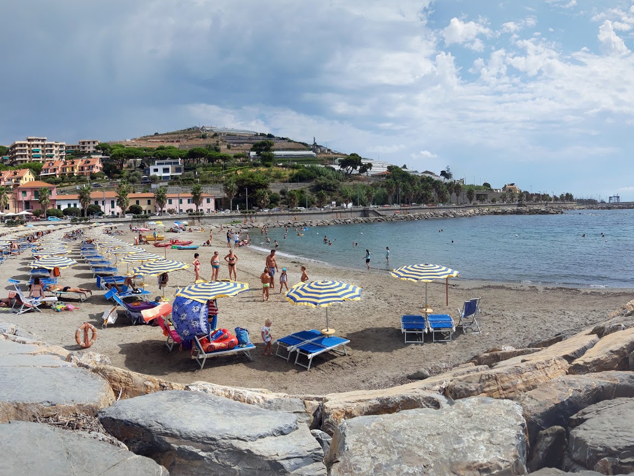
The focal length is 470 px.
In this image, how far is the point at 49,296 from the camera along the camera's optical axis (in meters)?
14.8

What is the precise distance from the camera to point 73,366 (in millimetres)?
5007

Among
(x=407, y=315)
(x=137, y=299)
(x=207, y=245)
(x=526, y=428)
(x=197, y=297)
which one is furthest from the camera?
(x=207, y=245)

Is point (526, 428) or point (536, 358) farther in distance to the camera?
point (536, 358)

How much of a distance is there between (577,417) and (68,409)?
13.4 ft

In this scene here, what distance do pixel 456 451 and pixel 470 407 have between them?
677mm

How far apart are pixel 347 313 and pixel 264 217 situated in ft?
215

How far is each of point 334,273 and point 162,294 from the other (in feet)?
33.9

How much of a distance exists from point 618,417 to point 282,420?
262 cm

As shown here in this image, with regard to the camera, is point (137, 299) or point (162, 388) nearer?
point (162, 388)

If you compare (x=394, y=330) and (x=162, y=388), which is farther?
(x=394, y=330)

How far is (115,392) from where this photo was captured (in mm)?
4747

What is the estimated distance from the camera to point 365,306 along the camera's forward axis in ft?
52.1

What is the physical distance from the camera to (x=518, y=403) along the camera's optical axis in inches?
156

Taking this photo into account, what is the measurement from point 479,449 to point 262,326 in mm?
10105

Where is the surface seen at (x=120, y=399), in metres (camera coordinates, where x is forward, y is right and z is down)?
(4.37, -1.76, 1.46)

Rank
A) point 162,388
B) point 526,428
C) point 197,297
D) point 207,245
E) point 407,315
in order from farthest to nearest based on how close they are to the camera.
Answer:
point 207,245, point 407,315, point 197,297, point 162,388, point 526,428

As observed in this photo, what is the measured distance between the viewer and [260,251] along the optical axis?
39.0 meters

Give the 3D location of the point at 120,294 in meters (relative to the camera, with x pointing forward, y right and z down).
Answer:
(15.39, -6.20, 1.81)

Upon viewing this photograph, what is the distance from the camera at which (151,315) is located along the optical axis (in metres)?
12.0

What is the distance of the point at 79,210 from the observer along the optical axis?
74818 mm

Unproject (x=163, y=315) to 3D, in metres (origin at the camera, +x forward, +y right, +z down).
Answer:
(12.54, -3.96, 2.02)

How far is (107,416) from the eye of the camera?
12.2 feet
